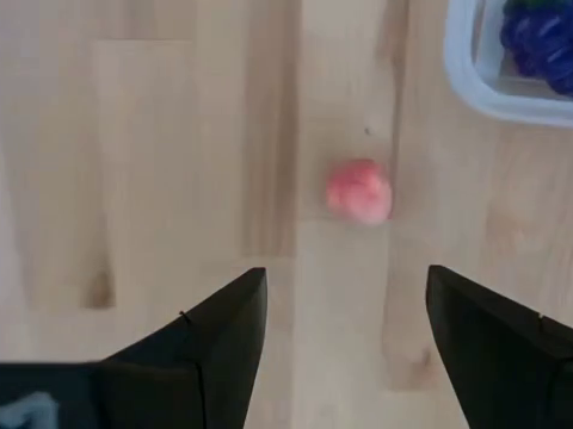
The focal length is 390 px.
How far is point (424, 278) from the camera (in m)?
0.196
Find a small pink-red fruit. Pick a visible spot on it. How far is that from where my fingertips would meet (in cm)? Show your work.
Where the fingertips would meet: pixel (346, 282), depth: about 10.9 cm
Small pink-red fruit: pixel (357, 192), depth: about 16.1 cm
Ahead = object depth - fingertip depth = 16.1 - 10.9 = 5.2 cm
Right of the fingertips: about 0.9 cm
Down from the fingertips: about -2.9 cm
Total distance = sqrt(ahead^2 + right^2 + down^2) = sqrt(5.2^2 + 0.9^2 + (-2.9)^2) = 6.0 cm
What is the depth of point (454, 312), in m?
0.087
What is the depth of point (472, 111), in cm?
17.7
